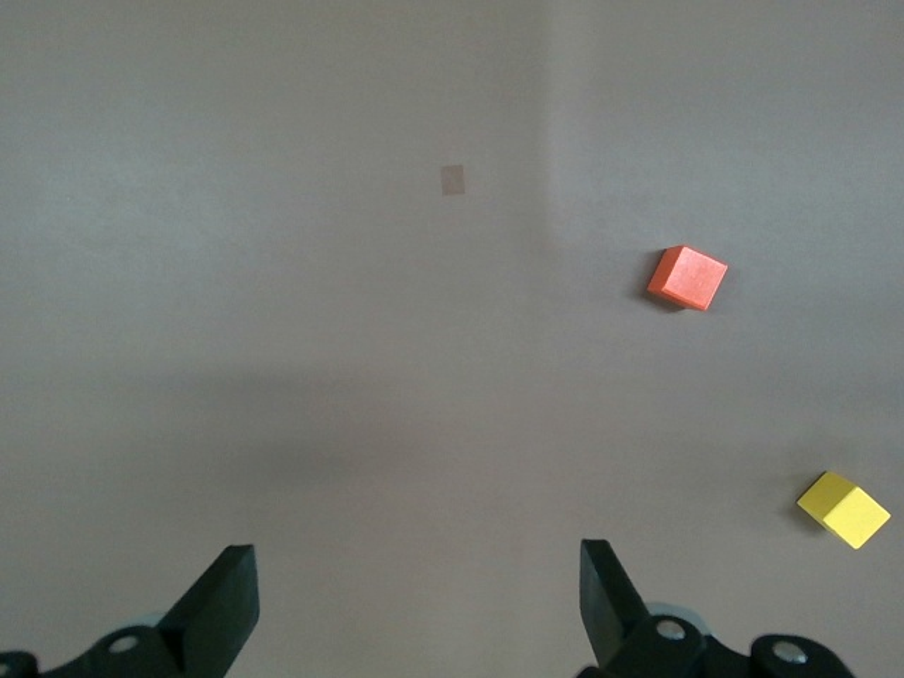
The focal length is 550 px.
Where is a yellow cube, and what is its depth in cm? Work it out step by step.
Position in the image: (843, 509)
Endpoints: (826, 528), (861, 488)
Apparent size = √((861 - 826)² + (528 - 488)²) = 53 px
True size ≈ 5.4 cm
Depth = focal length × true size / apparent size = 550 × 5.4 / 53 = 56.0 cm
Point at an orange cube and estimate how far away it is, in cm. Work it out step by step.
Position in the image: (688, 276)
Endpoints: (657, 265), (715, 291)
Apparent size = √((715 - 657)² + (291 - 265)²) = 64 px
True size ≈ 6.1 cm
Depth = focal length × true size / apparent size = 550 × 6.1 / 64 = 52.4 cm
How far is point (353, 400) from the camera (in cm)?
59.9
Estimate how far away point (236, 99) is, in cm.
56.5
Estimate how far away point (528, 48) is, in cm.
55.2
